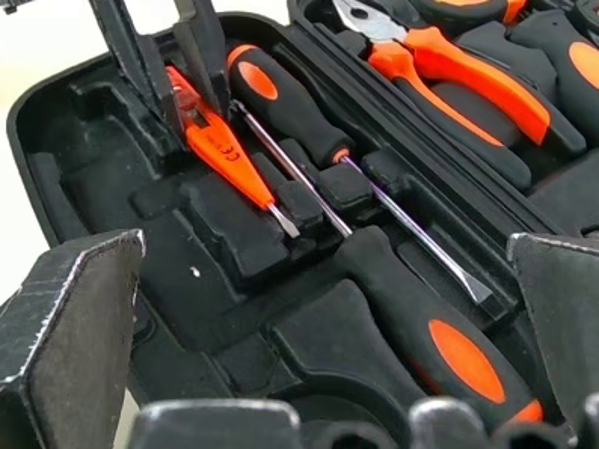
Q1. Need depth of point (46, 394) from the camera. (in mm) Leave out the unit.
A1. 61

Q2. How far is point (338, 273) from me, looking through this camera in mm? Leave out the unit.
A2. 226

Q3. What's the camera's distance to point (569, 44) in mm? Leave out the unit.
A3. 289

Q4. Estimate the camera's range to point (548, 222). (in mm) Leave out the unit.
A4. 224

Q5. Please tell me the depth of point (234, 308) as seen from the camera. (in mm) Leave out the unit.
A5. 226

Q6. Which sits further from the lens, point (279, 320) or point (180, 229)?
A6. point (180, 229)

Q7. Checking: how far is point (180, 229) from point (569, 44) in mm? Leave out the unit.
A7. 206

